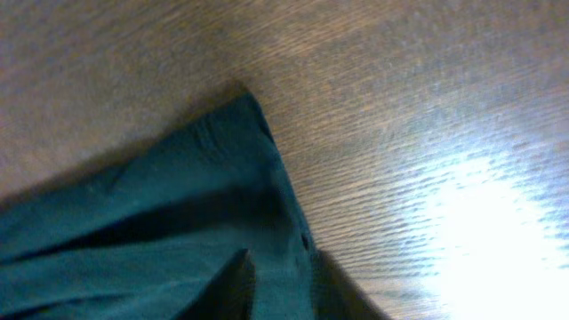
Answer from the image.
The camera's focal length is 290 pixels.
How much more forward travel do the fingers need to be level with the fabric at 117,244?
about 57 millimetres

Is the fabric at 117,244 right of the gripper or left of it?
left

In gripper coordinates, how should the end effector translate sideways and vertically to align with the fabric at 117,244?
left: 95 millimetres, then down: 42 millimetres

